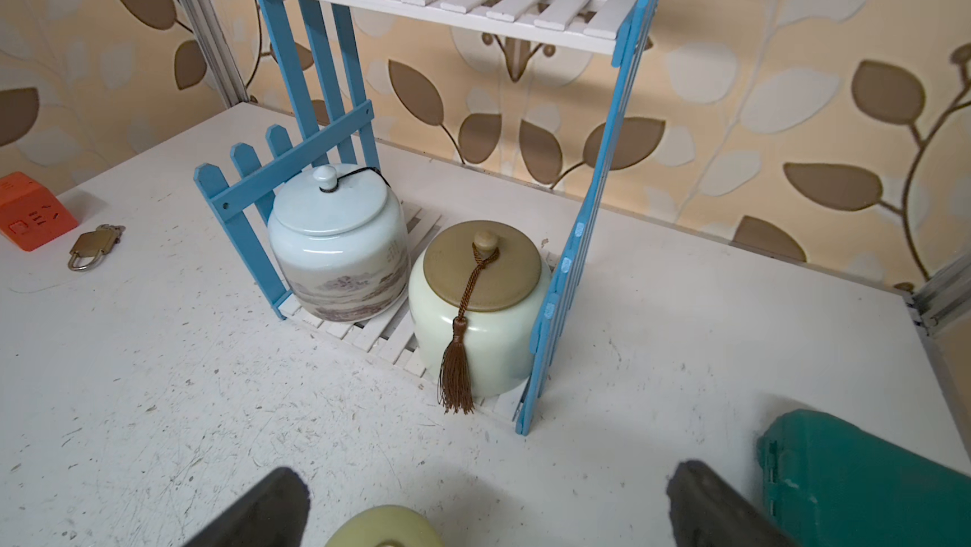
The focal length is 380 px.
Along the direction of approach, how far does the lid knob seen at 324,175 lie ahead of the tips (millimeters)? 263
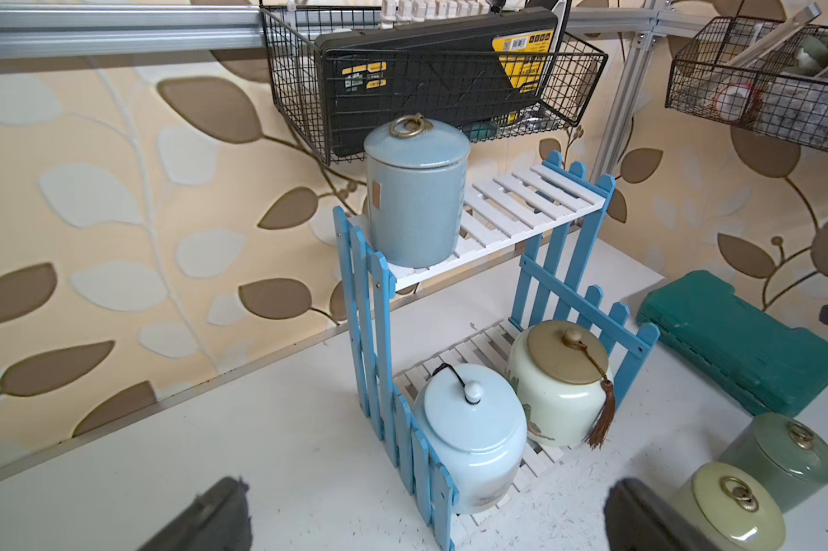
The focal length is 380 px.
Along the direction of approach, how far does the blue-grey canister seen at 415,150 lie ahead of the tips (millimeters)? 206
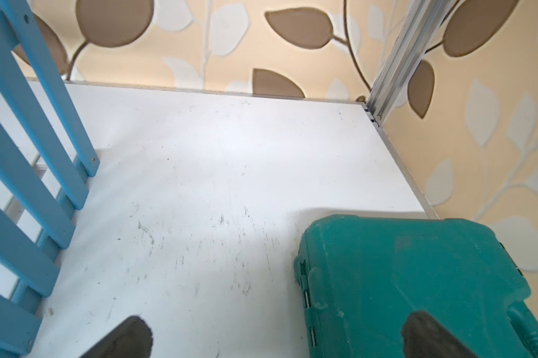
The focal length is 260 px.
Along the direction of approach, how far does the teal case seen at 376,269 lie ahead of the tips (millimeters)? 91
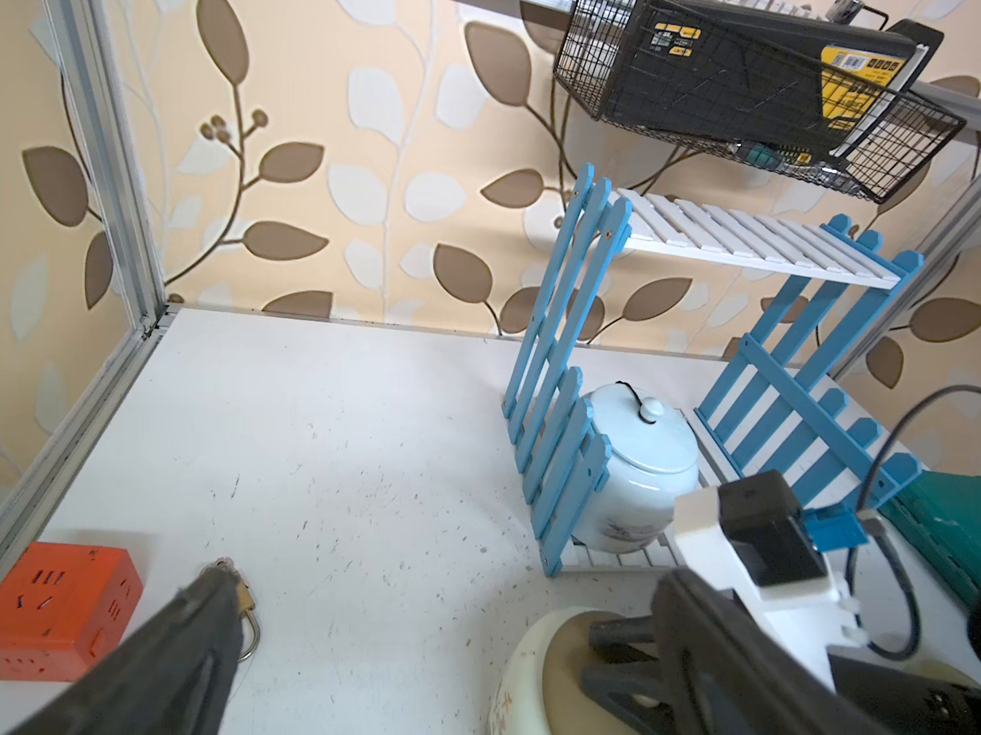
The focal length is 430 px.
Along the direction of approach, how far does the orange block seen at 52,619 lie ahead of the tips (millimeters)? 100
